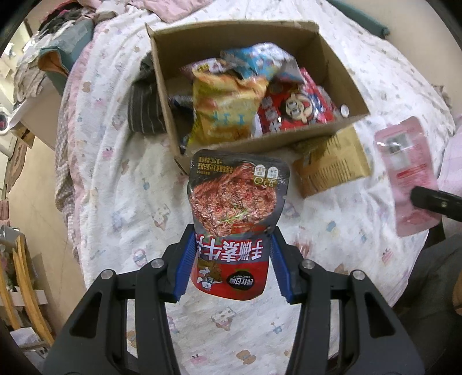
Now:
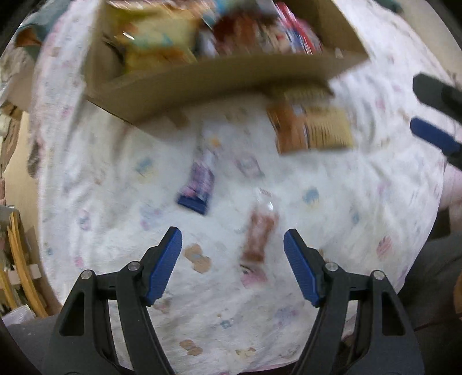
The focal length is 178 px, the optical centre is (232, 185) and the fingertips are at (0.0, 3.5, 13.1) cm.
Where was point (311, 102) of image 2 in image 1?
[326, 152]
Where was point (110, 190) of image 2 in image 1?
[171, 231]
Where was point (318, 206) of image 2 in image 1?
[337, 233]
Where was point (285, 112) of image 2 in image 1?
[308, 164]
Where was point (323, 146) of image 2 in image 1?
[336, 188]
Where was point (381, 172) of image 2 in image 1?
[380, 201]
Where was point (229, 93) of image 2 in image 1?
[268, 151]
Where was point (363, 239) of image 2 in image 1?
[371, 252]
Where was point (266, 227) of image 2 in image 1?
[305, 252]
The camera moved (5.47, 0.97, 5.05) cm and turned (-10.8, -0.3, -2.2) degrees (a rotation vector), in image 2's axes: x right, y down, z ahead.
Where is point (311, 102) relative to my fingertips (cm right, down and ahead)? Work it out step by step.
Match in image 1: (326, 152)
Lens distortion: too large to triangulate
Depth ≈ 17.0 cm
Right of the camera ≈ 8.9 cm
Down from the camera ≈ -9.3 cm
Offset = (right, down, depth) - fingertips = (8.9, -9.3, 17.0) - (0.0, 3.5, 13.1) = (8.9, -12.8, 3.9) cm
Is that point where the fingertips would close? no
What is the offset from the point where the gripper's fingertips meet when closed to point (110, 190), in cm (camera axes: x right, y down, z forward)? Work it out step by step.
Match in image 1: (171, 231)
Lens distortion: too large to triangulate
Depth ≈ 15.2 cm
Right of the camera ≈ -12.5 cm
Down from the camera ≈ 0.5 cm
Offset = (right, down, depth) - fingertips = (-12.5, 0.5, 15.2) - (0.0, 3.5, 13.1) = (-12.5, -3.0, 2.1) cm
Is that point where the fingertips would close? no
